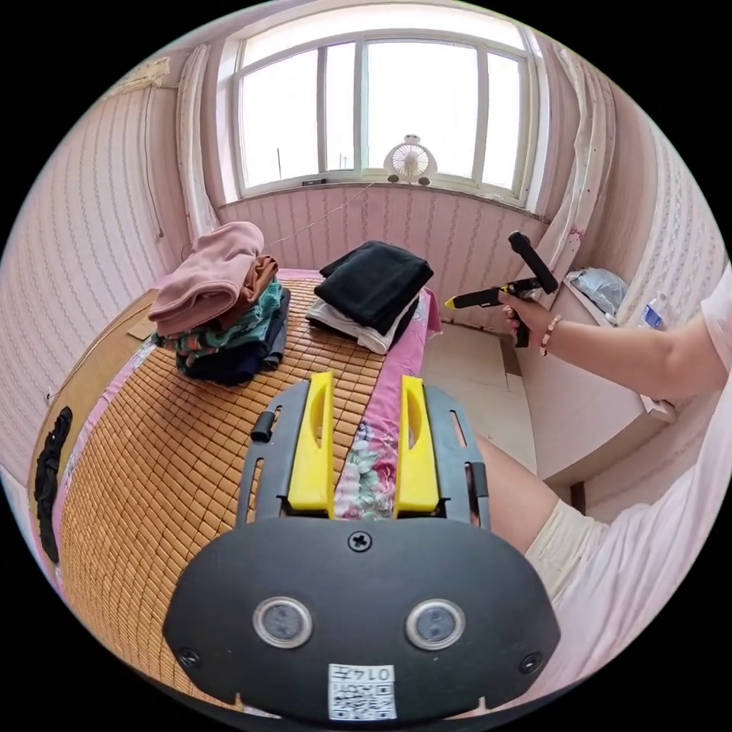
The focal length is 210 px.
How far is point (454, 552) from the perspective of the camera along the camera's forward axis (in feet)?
0.137

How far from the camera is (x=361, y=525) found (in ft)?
0.161

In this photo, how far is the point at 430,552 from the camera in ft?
0.139

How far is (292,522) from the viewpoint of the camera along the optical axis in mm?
48

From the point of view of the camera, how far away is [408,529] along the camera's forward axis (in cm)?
4.8

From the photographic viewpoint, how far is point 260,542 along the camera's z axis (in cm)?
4.2

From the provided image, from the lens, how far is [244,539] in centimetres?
4.2

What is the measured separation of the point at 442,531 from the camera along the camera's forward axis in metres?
0.047

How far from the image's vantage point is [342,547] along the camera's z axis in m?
0.044

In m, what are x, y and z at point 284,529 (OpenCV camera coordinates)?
(-0.023, 0.042, 0.046)
